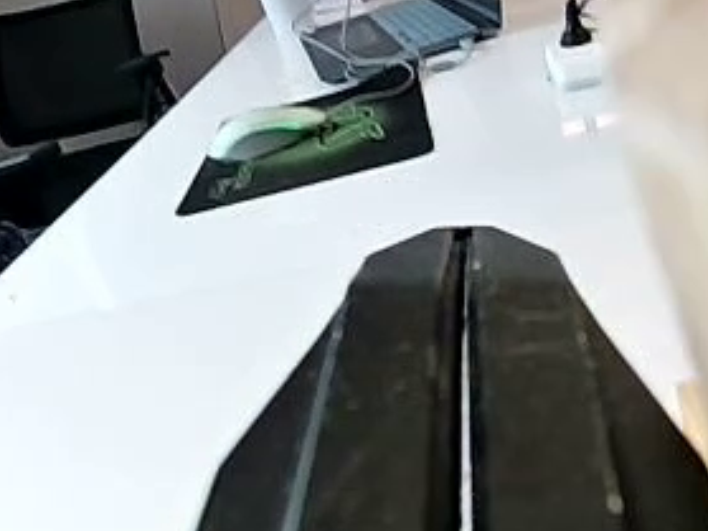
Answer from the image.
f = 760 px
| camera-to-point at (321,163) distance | 71.6 centimeters |
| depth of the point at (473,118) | 71.4 centimeters |
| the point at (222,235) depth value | 64.5 centimeters |
